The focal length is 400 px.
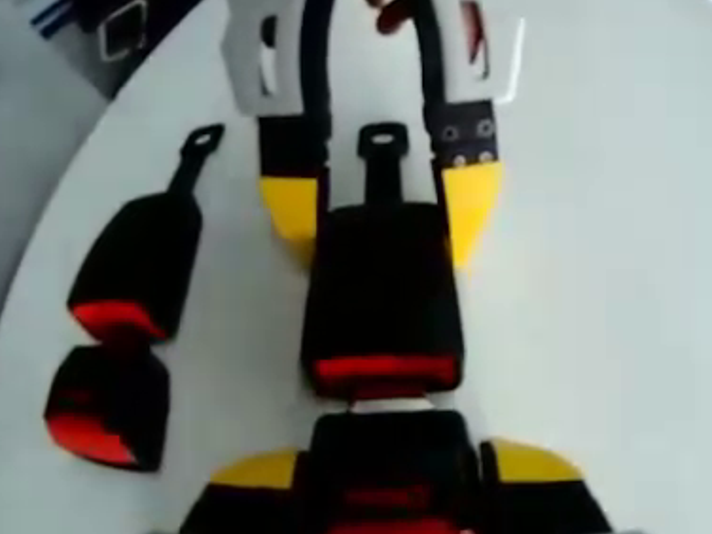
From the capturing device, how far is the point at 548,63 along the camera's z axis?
0.262 metres

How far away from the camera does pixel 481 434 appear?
0.124 meters

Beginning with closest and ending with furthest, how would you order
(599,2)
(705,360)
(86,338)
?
(705,360) → (86,338) → (599,2)

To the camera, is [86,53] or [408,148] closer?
[408,148]

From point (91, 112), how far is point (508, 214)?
0.380m

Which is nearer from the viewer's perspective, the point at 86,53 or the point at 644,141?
the point at 644,141

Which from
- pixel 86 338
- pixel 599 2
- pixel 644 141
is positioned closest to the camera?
pixel 86 338

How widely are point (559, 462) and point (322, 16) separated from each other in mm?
151

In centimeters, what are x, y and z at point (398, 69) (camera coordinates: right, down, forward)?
(3.0, -14.6, 26.8)

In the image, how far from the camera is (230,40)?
4.38 inches

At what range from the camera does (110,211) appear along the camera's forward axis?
21.9 centimetres

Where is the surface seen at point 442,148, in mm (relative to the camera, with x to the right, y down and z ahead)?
(29, -40, 128)

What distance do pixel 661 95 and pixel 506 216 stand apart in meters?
0.224

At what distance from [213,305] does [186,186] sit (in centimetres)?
8.2

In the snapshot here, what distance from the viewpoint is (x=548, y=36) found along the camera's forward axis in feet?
0.970

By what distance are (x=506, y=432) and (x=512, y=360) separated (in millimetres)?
28

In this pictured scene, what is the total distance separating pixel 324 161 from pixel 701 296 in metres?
0.182

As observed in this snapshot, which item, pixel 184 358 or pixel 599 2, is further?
pixel 599 2

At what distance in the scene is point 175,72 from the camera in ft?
1.072

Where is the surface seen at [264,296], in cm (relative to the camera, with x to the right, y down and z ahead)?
(-3.9, 1.2, 16.7)

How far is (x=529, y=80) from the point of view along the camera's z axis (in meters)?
0.247

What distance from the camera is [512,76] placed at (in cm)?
11.2

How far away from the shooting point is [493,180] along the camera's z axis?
0.441 feet
